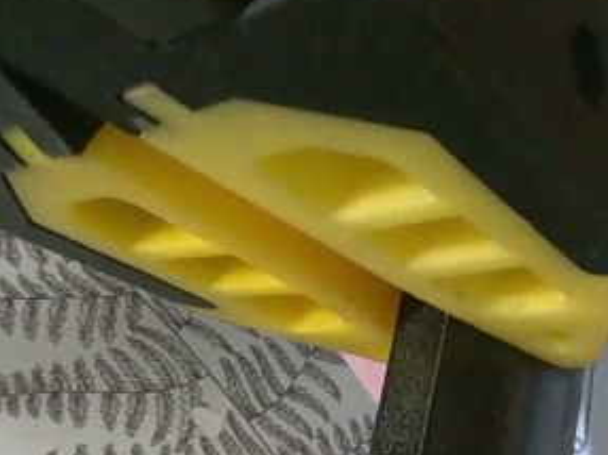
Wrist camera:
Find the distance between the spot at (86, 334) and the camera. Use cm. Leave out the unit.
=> 17.2
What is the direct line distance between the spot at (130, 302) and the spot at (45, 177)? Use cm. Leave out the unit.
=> 11.5
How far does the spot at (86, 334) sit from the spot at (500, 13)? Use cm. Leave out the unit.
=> 14.0
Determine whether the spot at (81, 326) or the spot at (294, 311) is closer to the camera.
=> spot at (294, 311)
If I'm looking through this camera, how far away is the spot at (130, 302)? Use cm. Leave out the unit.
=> 18.0
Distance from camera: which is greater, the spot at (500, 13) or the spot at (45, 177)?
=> spot at (45, 177)
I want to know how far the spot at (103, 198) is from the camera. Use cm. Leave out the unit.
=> 7.6
